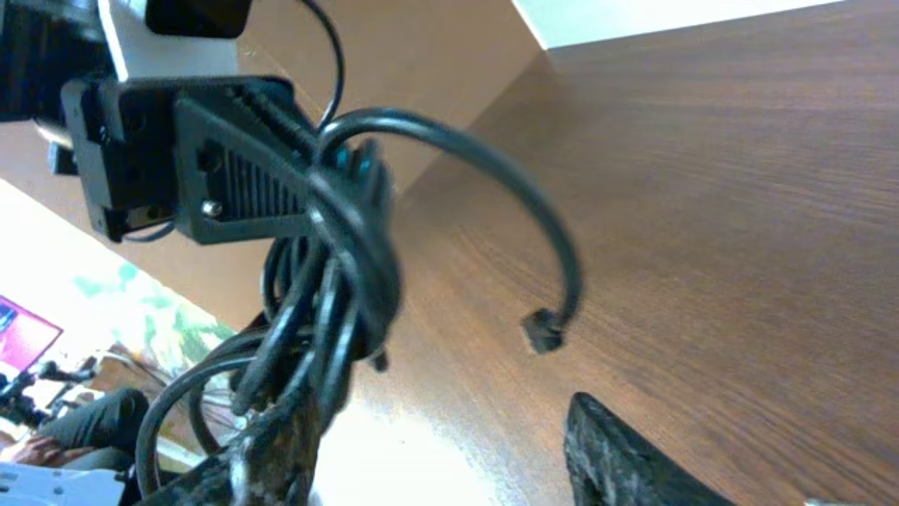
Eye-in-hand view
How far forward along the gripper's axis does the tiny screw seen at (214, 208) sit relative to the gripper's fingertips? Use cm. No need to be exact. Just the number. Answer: 11
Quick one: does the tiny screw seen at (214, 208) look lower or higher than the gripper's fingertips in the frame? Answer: higher
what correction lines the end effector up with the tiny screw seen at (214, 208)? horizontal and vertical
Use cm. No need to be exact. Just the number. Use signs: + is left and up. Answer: (+10, +1)
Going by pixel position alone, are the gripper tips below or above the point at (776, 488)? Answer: above
